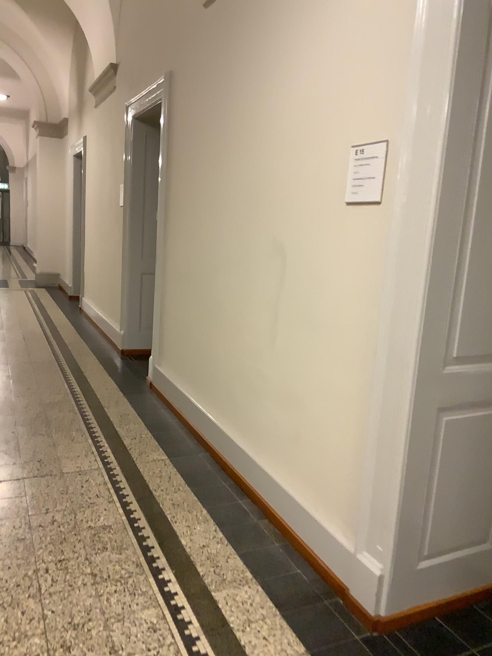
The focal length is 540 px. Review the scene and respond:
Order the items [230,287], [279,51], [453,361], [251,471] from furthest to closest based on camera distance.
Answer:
[230,287], [251,471], [279,51], [453,361]

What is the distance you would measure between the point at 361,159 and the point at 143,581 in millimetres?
1847

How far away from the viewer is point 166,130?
443cm

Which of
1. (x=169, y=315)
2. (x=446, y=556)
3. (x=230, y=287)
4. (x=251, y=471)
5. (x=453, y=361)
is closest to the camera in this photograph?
(x=453, y=361)

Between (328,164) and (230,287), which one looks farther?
(230,287)

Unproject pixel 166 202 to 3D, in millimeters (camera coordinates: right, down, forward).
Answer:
(-632, -954, 4383)

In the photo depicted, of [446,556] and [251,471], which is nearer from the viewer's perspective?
[446,556]

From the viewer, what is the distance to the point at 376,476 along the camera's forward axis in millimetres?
1955

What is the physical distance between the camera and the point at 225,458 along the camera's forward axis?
319cm

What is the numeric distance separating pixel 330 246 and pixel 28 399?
9.45 ft

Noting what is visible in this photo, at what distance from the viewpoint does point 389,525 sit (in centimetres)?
190

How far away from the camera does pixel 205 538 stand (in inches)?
97.1

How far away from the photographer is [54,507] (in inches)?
104

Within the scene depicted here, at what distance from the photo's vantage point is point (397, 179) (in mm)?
1830

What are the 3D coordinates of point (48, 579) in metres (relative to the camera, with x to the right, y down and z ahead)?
(-0.77, 1.01, 2.12)

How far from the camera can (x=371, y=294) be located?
6.66 ft

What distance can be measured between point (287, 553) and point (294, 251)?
1.35m

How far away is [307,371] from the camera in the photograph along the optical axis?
2422mm

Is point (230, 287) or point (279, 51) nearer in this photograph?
point (279, 51)

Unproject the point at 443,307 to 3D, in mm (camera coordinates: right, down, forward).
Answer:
(657, -44, 1802)

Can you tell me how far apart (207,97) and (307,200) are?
1526 millimetres

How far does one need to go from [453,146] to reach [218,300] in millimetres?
1899

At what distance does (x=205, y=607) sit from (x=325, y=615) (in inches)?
17.8
